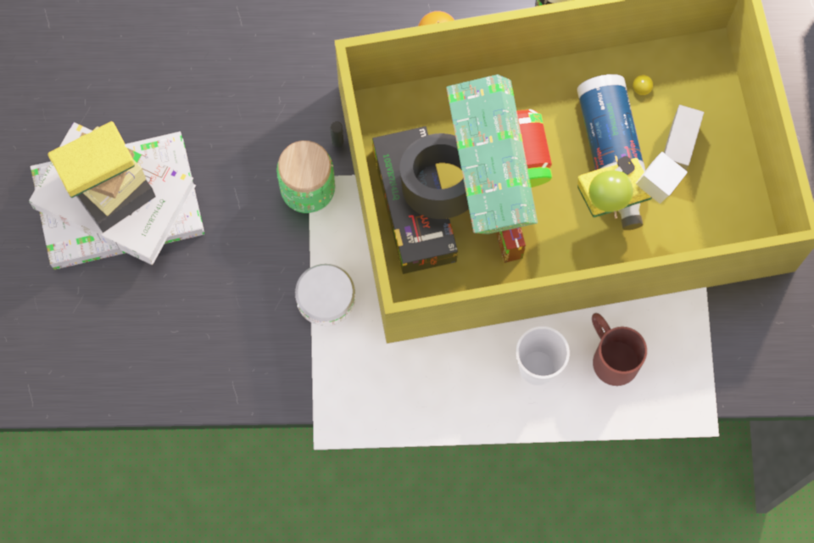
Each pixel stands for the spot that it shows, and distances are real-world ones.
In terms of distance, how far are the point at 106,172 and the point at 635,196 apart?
729mm

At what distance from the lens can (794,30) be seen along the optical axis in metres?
2.65

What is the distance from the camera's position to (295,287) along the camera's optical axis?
2.54m

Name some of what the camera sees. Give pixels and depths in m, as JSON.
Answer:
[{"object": "cylinder", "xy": [337, 134], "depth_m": 2.543}]

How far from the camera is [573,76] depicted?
2.62m

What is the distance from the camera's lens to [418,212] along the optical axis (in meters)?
2.48

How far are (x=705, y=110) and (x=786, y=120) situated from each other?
0.20 meters

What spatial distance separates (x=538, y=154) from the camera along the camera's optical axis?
2435mm

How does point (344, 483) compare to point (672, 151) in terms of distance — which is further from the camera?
point (344, 483)

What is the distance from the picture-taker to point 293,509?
131.70 inches

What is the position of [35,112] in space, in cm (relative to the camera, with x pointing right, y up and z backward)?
(-55.0, 23.5, -260.7)

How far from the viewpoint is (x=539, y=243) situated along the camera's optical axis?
2.55 meters

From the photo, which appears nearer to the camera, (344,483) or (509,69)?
(509,69)

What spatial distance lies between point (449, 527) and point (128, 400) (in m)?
1.02

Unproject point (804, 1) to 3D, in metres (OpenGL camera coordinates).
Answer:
(0.600, 0.408, -2.662)

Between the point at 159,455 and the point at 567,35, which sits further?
the point at 159,455

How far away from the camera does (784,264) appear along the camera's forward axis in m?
2.49

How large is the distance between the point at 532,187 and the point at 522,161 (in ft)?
0.34
